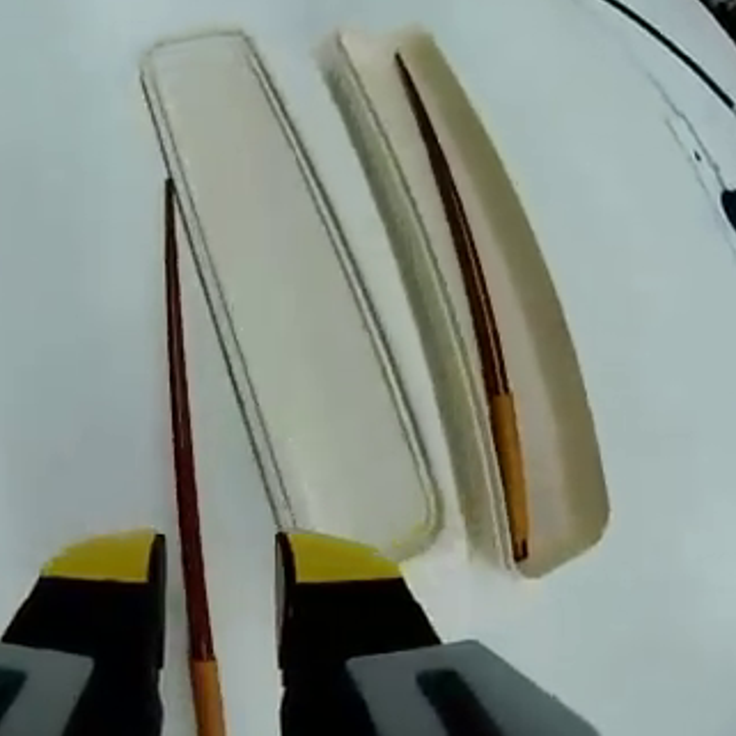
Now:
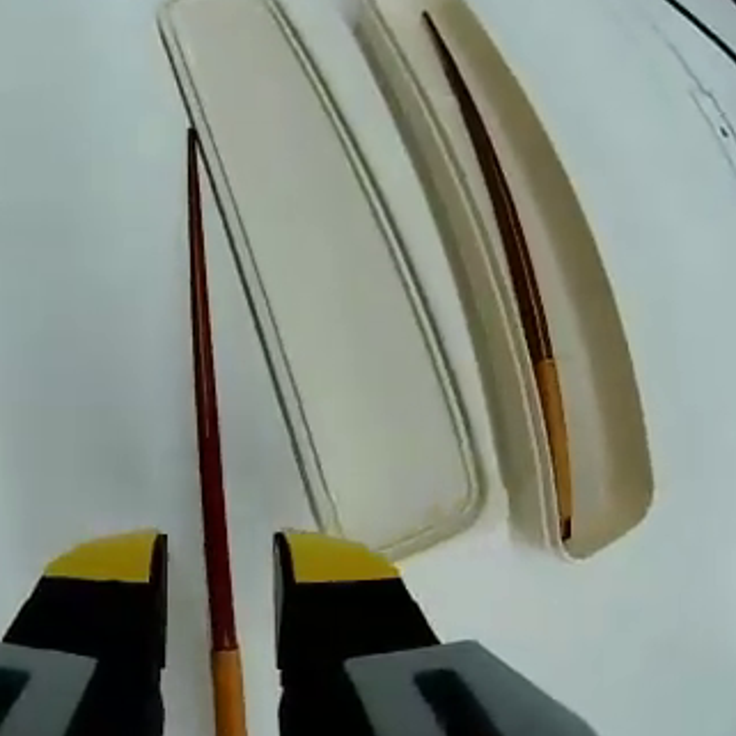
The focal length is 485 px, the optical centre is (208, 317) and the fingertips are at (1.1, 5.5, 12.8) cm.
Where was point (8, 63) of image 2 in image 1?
out of view
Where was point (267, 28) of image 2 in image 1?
[243, 79]
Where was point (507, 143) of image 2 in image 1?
[472, 187]
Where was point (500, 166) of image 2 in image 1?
[465, 211]
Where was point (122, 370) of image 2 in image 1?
[105, 405]
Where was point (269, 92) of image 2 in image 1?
[243, 144]
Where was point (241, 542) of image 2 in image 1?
[215, 560]
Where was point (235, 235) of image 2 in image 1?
[208, 282]
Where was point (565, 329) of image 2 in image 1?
[522, 361]
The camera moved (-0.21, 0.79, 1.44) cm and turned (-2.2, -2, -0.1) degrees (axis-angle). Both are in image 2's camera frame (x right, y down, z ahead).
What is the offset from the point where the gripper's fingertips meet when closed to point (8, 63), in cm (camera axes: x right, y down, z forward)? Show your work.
Same point in image 1: out of view, so can't triangulate
Estimated depth ≈ 18.5 cm
Right of the camera ≈ -9.2 cm
Down from the camera ≈ -11.6 cm
From the fingertips = (right, down, depth) − fingertips = (-9.2, -11.6, 18.5) − (1.1, 5.5, 12.8) = (-10.3, -17.1, 5.7) cm
Would closing now pinch that exact spot? no
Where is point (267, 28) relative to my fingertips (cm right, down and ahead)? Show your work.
Same point in image 1: (243, 79)
Lens distortion: too large to triangulate
Estimated depth ≈ 18.5 cm
Right of the camera ≈ 2.6 cm
Down from the camera ≈ -12.7 cm
From the fingertips = (right, down, depth) − fingertips = (2.6, -12.7, 18.5) − (1.1, 5.5, 12.8) = (1.5, -18.2, 5.7) cm
Would closing now pinch that exact spot? no
